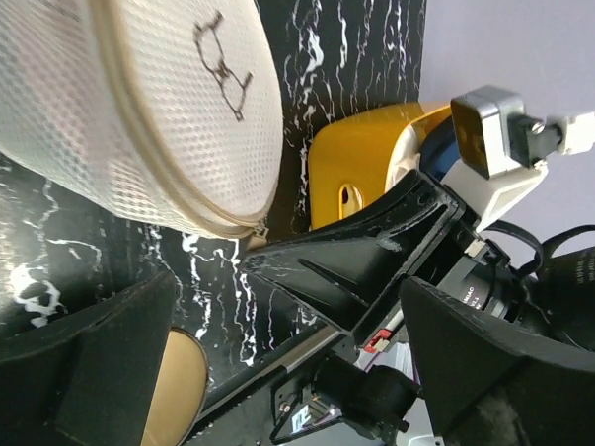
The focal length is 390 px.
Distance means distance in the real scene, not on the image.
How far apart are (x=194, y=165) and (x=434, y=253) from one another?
0.133 m

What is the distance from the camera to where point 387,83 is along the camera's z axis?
1.779 ft

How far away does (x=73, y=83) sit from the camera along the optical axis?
0.142 m

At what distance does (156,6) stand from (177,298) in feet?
0.869

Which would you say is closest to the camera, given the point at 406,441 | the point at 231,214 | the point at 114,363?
the point at 114,363

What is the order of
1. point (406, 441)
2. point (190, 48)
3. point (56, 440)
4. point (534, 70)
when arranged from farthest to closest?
point (534, 70), point (406, 441), point (190, 48), point (56, 440)

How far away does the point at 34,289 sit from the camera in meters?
0.264

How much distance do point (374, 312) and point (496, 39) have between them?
21.42 inches

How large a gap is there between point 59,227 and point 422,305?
256 mm

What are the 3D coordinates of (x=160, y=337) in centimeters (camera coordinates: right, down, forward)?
(-4.7, 4.0, 13.1)

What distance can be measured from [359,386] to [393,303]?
0.332 meters

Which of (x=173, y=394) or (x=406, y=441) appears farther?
(x=406, y=441)

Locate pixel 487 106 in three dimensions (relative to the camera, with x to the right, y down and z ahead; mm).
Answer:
(95, -58, 193)

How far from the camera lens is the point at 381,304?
218 mm

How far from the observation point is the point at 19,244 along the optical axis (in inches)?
9.92

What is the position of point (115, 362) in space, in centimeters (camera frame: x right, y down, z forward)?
(-4.7, 3.6, 9.8)

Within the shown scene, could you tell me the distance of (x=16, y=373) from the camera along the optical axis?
0.063 m

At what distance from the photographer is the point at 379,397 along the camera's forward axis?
18.64 inches

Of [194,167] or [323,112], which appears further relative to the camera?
[323,112]

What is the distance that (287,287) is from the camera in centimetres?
23.1

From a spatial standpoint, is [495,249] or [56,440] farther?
[495,249]

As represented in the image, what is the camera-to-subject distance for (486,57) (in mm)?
591

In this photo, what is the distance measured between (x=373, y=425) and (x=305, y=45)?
446 millimetres
